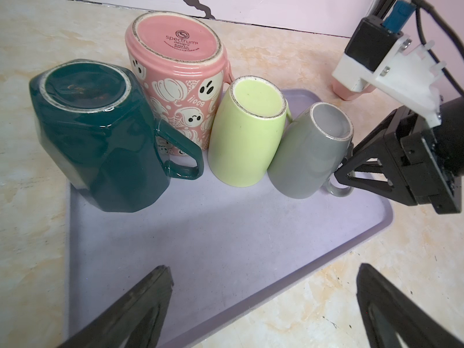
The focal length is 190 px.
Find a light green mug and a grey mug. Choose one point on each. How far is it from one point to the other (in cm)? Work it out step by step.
Light green mug: at (246, 135), depth ~ 18.5 cm
Grey mug: at (309, 156), depth ~ 20.4 cm
Offset in the image plane ~ 6.7 cm
Depth offset = 20.4 - 18.5 = 1.9 cm
Total distance = sqrt(offset in the image plane**2 + depth offset**2) = sqrt(6.7**2 + 1.9**2) = 7.0 cm
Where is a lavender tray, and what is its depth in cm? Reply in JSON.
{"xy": [221, 241], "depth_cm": 20.9}
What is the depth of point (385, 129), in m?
0.18
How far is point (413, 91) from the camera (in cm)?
14.7
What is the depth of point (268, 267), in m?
0.21
